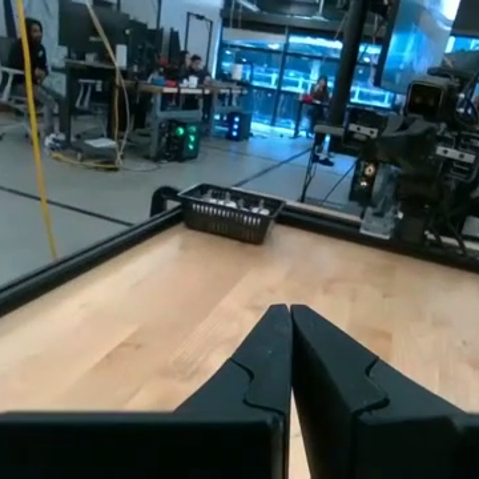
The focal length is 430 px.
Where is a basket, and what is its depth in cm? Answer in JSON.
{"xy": [222, 220], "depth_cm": 66.1}
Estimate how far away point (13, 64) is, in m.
4.144
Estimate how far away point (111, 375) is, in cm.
34.3
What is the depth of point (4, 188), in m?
3.086
